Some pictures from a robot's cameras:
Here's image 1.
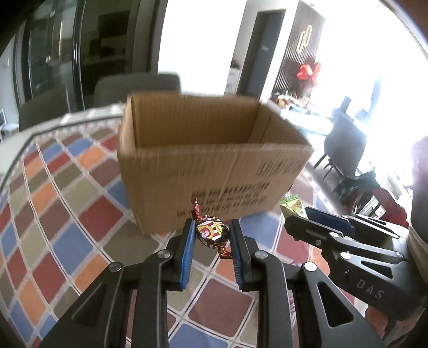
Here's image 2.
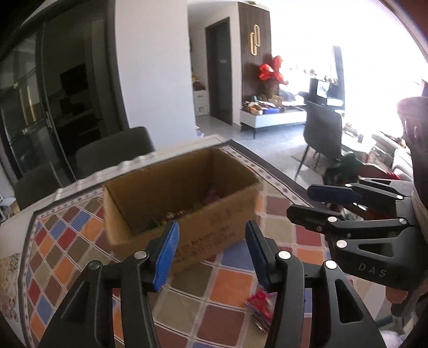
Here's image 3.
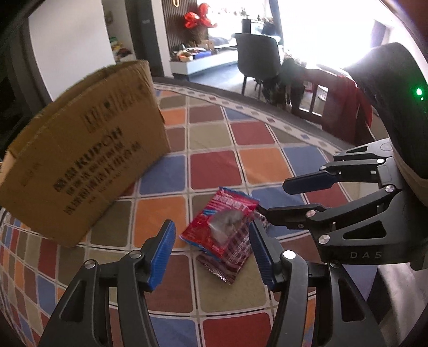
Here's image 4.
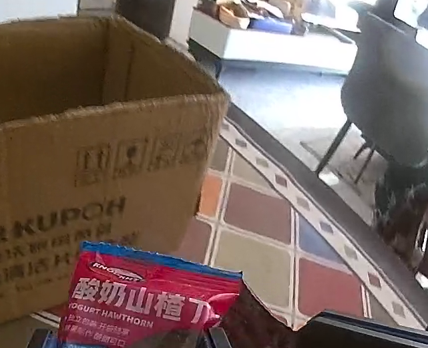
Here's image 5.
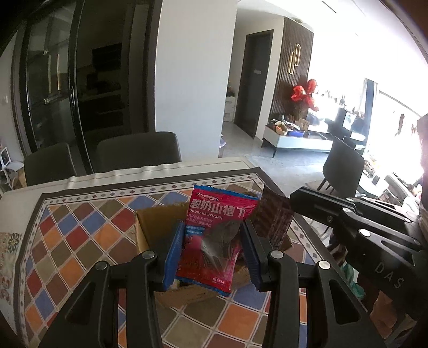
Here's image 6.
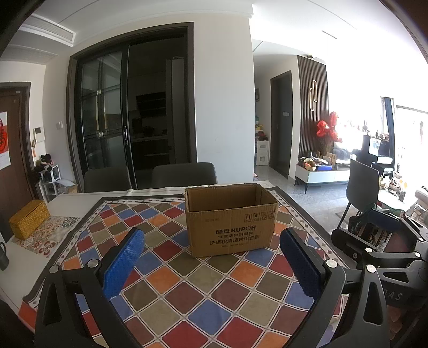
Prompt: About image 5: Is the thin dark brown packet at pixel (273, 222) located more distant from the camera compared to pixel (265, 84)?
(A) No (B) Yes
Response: (A) No

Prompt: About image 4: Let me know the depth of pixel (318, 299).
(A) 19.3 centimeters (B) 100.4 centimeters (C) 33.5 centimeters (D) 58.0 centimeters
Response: (C) 33.5 centimeters

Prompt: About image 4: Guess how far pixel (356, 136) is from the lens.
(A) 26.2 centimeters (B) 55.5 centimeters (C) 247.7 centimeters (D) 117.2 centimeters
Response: (C) 247.7 centimeters

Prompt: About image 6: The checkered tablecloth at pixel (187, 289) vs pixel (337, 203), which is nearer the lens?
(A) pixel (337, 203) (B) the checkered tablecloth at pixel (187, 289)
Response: (B) the checkered tablecloth at pixel (187, 289)

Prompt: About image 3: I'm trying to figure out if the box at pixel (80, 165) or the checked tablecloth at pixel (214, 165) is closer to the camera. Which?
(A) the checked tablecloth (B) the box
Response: (B) the box

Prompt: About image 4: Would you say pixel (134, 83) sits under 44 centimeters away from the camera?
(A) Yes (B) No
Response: (A) Yes

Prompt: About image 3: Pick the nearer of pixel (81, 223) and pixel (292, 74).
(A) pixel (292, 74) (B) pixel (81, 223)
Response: (B) pixel (81, 223)

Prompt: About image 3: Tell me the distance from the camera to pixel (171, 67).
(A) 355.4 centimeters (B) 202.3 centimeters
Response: (B) 202.3 centimeters

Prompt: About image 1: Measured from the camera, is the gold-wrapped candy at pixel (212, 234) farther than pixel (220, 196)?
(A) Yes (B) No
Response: (B) No

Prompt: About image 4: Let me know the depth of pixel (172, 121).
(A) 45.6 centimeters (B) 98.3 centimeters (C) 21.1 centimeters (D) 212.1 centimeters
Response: (C) 21.1 centimeters

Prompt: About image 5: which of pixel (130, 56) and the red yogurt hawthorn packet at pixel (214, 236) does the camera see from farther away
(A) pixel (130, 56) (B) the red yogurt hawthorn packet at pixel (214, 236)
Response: (A) pixel (130, 56)

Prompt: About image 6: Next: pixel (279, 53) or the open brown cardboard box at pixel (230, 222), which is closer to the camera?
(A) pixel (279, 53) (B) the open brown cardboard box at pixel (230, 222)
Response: (B) the open brown cardboard box at pixel (230, 222)

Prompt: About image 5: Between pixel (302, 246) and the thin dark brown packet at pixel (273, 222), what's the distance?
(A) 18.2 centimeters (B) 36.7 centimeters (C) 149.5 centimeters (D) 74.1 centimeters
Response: (B) 36.7 centimeters

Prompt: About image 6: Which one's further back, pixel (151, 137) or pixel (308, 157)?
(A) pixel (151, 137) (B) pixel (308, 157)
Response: (A) pixel (151, 137)

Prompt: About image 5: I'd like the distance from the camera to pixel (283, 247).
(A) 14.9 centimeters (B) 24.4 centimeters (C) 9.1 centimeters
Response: (B) 24.4 centimeters

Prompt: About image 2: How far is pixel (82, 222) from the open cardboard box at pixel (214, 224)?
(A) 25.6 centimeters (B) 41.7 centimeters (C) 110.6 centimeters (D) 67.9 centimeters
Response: (B) 41.7 centimeters

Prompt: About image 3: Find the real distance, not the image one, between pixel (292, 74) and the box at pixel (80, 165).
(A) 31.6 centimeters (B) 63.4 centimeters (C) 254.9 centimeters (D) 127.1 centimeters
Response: (B) 63.4 centimeters

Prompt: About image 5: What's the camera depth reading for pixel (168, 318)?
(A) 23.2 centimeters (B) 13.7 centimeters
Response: (A) 23.2 centimeters

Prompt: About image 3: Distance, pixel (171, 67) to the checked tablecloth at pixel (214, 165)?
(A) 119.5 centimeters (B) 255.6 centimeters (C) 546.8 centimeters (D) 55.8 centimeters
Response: (B) 255.6 centimeters

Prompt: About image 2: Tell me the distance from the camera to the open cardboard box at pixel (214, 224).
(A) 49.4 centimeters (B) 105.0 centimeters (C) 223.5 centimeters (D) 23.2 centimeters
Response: (D) 23.2 centimeters

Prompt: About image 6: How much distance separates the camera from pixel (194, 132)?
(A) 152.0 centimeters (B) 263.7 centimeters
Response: (A) 152.0 centimeters

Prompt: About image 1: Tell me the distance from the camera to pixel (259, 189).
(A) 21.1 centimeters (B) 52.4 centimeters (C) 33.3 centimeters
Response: (A) 21.1 centimeters

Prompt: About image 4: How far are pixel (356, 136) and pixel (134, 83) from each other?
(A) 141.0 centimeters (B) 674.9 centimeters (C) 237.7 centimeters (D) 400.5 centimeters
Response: (C) 237.7 centimeters

